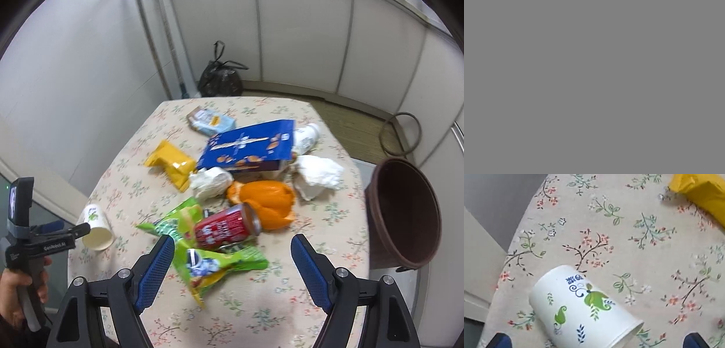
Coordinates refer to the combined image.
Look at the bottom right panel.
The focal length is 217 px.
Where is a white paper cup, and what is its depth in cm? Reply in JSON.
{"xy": [583, 317], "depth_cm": 14.9}
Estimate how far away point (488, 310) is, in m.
0.20
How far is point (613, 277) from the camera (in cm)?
22.3
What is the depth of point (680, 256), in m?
0.23
